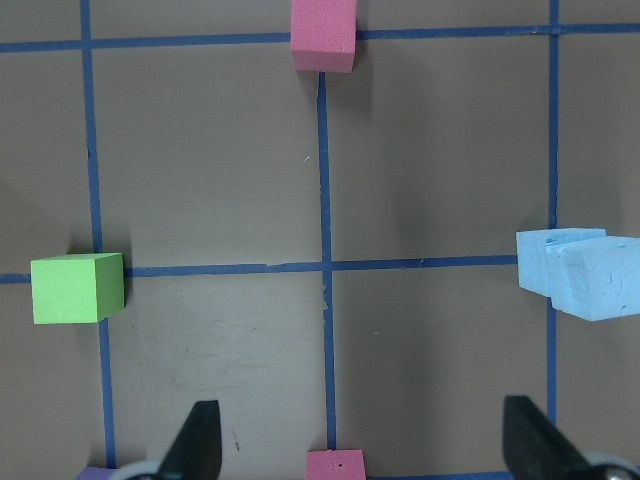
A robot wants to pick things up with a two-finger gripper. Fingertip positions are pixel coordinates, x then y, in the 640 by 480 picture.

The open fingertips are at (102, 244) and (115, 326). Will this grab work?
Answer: Yes

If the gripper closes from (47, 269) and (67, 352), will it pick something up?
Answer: No

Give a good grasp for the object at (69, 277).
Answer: [[69, 245], [96, 327]]

